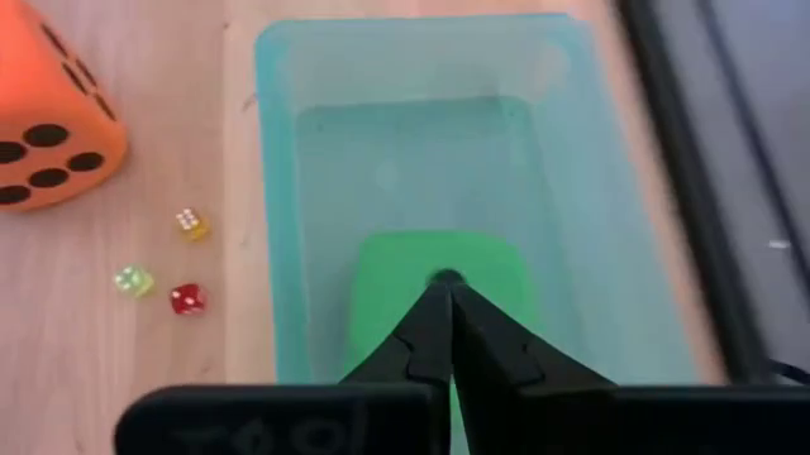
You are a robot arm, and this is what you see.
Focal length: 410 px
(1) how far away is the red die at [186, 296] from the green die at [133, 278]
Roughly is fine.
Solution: Estimated: 3 centimetres.
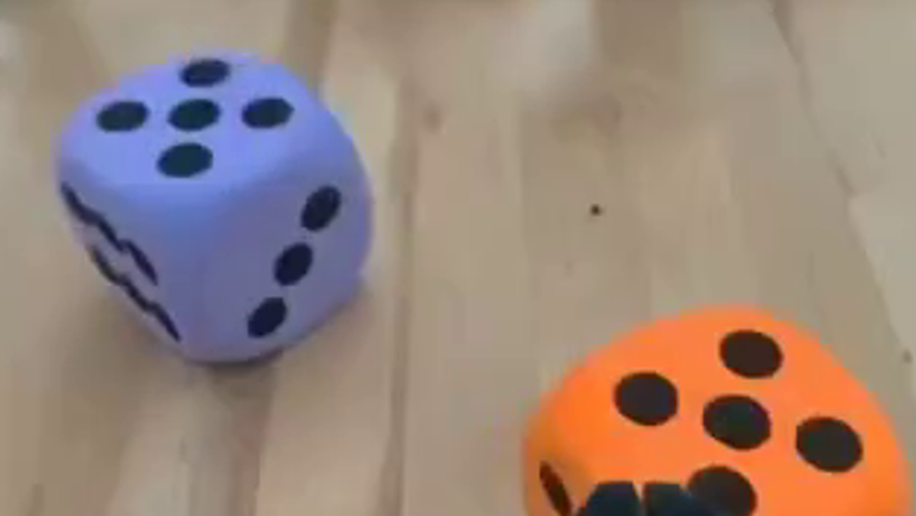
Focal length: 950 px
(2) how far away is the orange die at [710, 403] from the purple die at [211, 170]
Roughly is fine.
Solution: Estimated: 17 centimetres.
